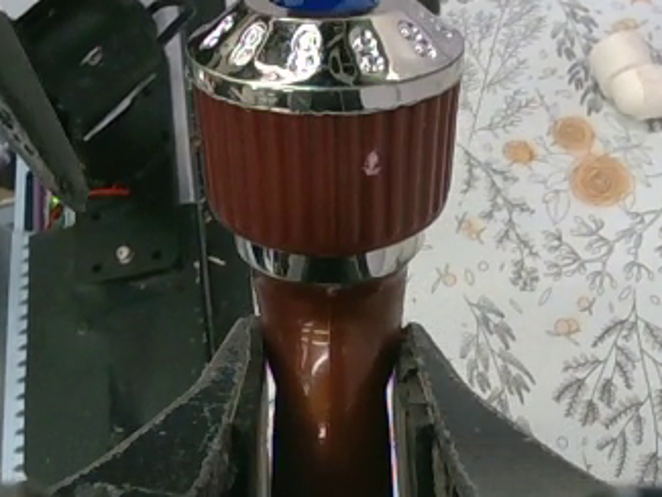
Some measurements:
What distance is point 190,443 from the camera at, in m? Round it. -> 0.09 m from the camera.
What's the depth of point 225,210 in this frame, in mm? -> I'd estimate 112 mm.
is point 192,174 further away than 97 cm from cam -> No.
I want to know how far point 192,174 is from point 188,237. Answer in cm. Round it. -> 5 cm or so.
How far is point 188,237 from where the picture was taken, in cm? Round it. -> Maybe 53 cm.
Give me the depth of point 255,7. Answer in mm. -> It's roughly 103 mm from the lens.
